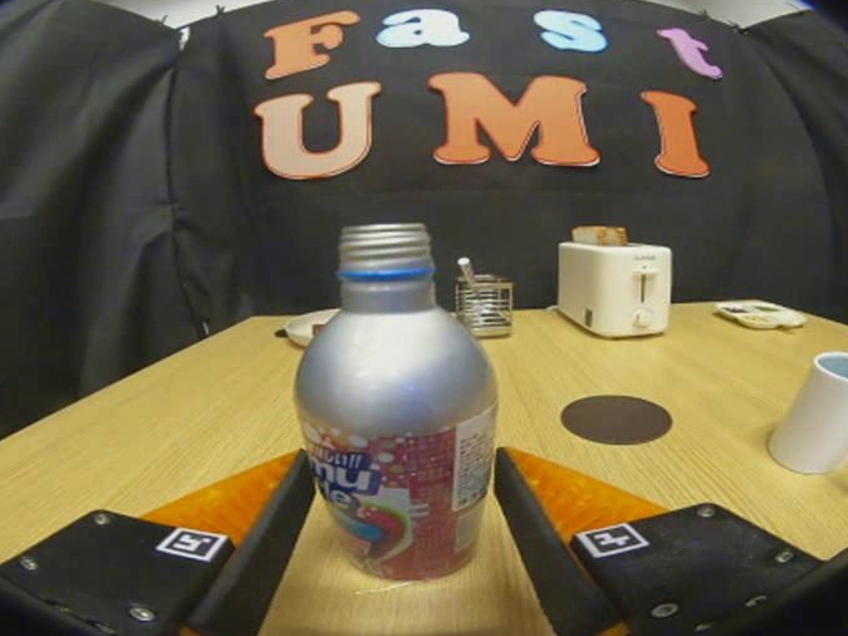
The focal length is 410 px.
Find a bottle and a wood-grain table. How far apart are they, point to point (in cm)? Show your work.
Bottle: at (396, 411), depth ≈ 11.8 cm
Wood-grain table: at (167, 434), depth ≈ 32.1 cm
Gap across the image ≈ 22.5 cm
Depth gap = 32.1 − 11.8 = 20.3 cm
Straight-line distance = √(gap across the image² + depth gap²) = √(22.5² + 20.3²) = 30.3 cm
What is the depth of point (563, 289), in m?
0.66
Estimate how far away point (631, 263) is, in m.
0.48
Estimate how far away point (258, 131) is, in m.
0.89
